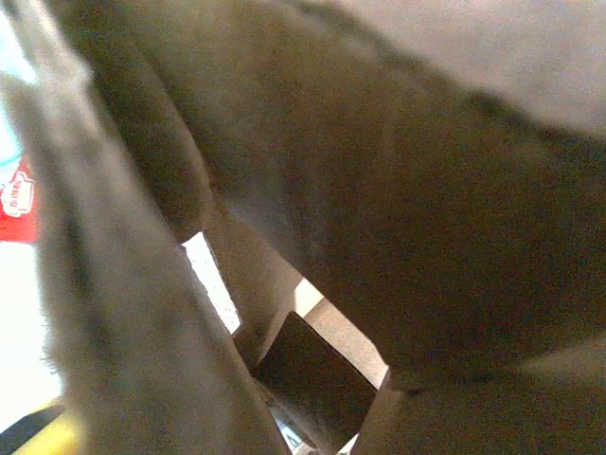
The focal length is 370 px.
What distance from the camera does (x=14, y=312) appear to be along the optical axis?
0.537ft

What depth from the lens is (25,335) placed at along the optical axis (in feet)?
0.524

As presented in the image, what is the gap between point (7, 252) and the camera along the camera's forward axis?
17.7 cm

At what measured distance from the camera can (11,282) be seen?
17.0 centimetres

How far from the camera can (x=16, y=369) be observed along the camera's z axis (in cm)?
15.3

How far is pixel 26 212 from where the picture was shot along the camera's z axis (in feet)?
0.571

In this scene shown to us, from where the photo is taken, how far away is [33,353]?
0.513 feet
